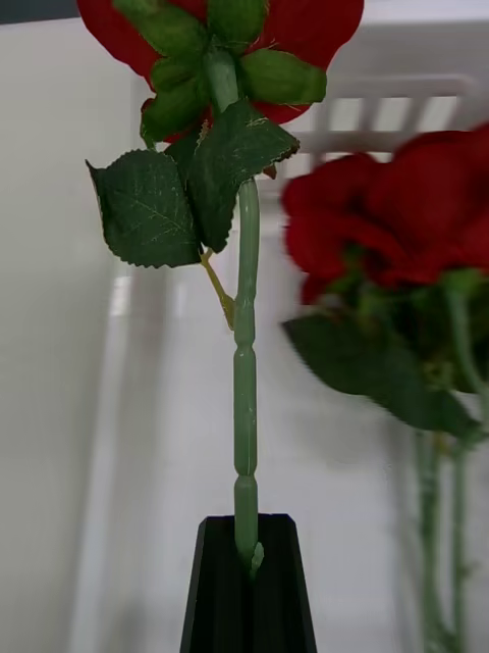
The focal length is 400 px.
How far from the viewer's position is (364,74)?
0.201 metres

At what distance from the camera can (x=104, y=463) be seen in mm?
248

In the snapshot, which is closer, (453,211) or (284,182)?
(453,211)

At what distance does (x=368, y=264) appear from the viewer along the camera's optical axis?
0.696 ft

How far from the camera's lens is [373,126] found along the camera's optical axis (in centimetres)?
22.6

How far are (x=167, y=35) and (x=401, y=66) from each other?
5.68 inches

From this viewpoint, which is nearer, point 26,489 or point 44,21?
point 26,489

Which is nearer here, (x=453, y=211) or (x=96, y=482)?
(x=453, y=211)

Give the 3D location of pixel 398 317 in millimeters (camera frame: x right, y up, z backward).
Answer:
(87, 5, -217)

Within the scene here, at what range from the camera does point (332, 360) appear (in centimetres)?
23.6

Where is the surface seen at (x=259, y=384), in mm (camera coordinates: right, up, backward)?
(13, -35, -253)

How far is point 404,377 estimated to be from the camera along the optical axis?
205 mm

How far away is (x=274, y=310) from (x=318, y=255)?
0.061 metres

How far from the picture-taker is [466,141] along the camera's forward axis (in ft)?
0.596

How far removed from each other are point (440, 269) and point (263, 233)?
0.422ft

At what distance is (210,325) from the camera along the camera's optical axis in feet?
0.874

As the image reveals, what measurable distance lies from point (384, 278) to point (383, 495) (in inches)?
4.88

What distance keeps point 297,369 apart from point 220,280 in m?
0.081

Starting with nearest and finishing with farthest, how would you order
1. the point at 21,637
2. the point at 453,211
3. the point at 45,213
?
the point at 453,211
the point at 21,637
the point at 45,213

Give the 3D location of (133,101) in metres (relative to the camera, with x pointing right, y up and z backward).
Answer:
(-0.085, 0.182, -0.320)

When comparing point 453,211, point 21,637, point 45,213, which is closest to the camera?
point 453,211

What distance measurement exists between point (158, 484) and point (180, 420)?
0.040 m

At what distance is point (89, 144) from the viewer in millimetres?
313
